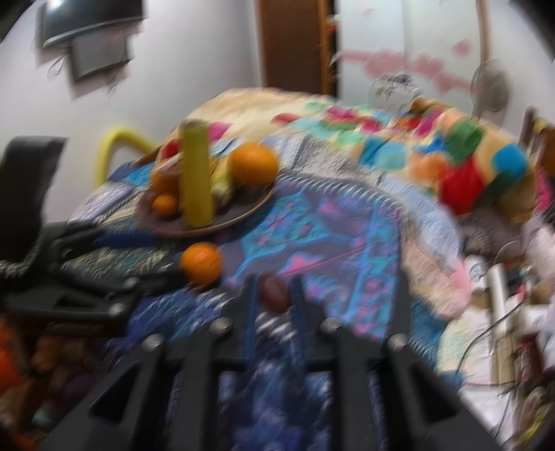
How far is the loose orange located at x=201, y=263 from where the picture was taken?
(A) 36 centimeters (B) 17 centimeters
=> B
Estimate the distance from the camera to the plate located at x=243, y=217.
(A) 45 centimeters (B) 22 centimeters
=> B
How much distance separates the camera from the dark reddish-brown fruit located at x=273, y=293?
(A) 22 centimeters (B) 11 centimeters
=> B
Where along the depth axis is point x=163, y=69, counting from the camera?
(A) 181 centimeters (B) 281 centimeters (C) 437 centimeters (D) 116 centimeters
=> D
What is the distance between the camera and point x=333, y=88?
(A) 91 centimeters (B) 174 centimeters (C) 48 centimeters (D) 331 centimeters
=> B
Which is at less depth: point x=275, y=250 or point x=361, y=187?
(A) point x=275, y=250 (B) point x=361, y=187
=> A
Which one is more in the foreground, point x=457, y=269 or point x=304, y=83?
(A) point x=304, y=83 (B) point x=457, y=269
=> B
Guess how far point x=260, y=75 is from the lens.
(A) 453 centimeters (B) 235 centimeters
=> B
